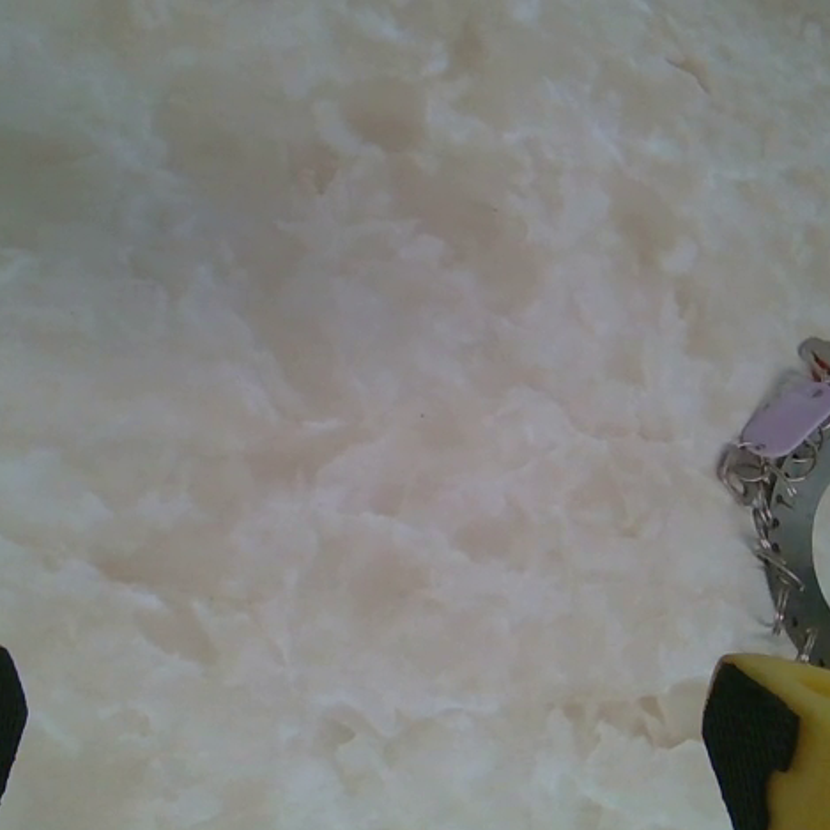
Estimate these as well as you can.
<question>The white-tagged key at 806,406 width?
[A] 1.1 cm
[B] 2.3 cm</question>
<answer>B</answer>
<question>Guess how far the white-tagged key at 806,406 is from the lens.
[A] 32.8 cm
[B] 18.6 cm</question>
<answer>A</answer>
